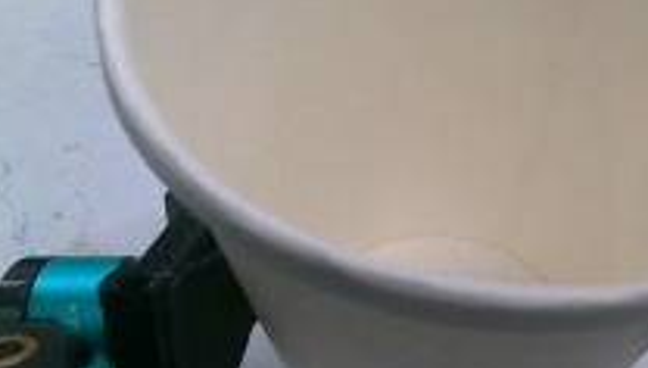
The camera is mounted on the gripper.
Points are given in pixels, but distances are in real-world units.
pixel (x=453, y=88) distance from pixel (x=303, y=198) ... 3 centimetres
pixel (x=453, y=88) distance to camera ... 10 centimetres
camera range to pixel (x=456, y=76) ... 10 centimetres
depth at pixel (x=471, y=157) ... 11 centimetres
